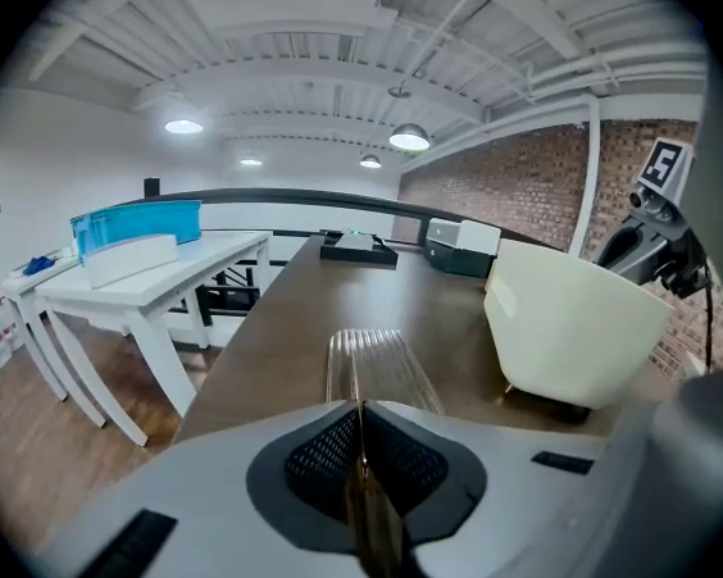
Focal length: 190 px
What depth does the camera see the spot at pixel 307,456 at? Reply in plain English. -> Approximately 57mm.
Where along the depth axis is the spot at pixel 442,441, counting from the camera? Reply in plain English. -> About 55mm from the camera.
Tell me how far into the scene the spot at pixel 418,437 sits, measured from the camera. Reply in plain English. -> Depth: 59mm.
How far away does the spot at pixel 450,441 sit from the point where this was shot? Reply in plain English. -> The spot at pixel 450,441 sits about 54mm away.
Guess how far the spot at pixel 308,441 is from the lens. Reply in plain English. -> Approximately 58mm.
I'd like the distance from the camera to the spot at pixel 409,456. Reply in plain English. -> Roughly 61mm.
